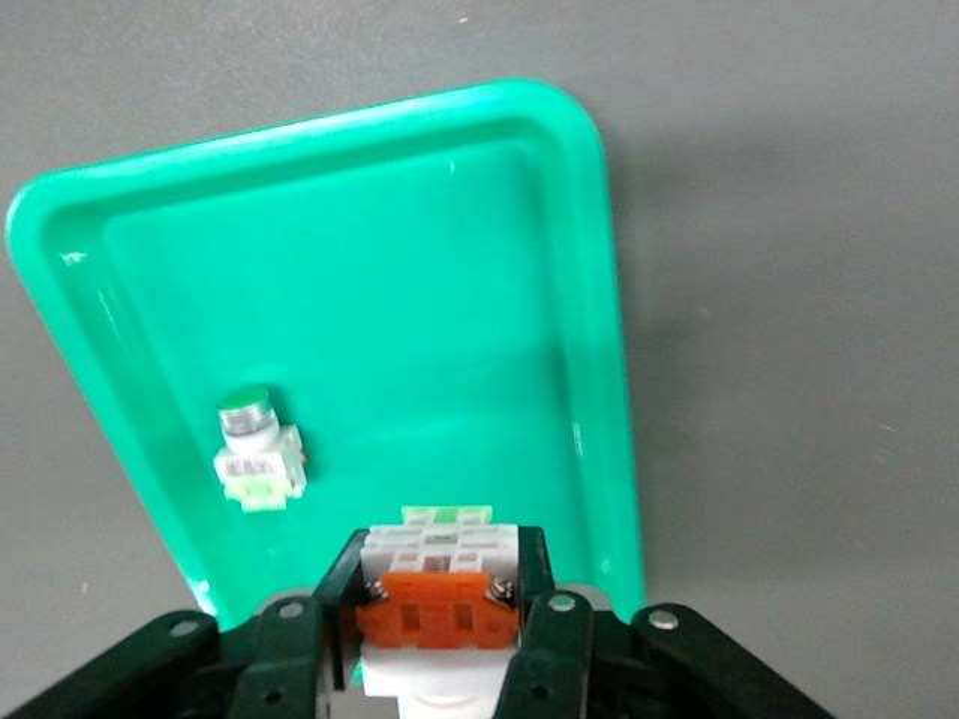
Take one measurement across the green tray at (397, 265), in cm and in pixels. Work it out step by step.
Real size ≈ 26.2 cm
Edge pixels: (86, 392), (621, 342)
Size in the image = sqrt((621 - 86)^2 + (392 - 342)^2) = 537 px
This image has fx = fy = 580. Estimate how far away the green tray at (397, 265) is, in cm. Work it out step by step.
Depth = focal length * real size / size in the image = 580 * 26.2 / 537 = 28.3 cm
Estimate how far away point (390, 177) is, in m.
0.267
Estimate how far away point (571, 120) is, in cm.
22.9
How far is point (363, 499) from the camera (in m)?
0.347
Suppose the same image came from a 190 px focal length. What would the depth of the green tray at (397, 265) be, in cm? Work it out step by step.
Depth = focal length * real size / size in the image = 190 * 26.2 / 537 = 9.3 cm
